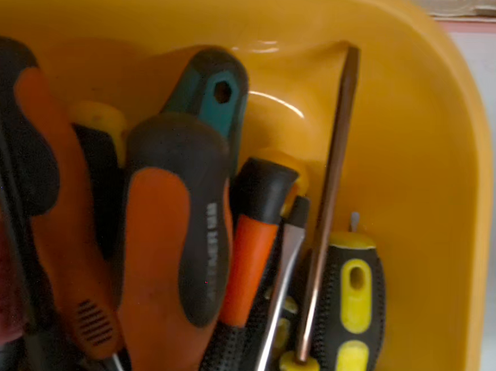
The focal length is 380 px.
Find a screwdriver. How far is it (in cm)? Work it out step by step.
Pixel: (176, 222)
Edge pixels: (119, 305), (217, 314)
Size in the image = √((217 - 119)² + (314 - 305)²) = 98 px
Physical size ≈ 2.4 cm
Depth = focal length × physical size / size in the image = 380 × 2.4 / 98 = 9.3 cm
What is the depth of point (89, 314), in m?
0.099
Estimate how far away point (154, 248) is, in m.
0.088
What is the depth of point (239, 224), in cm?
11.6
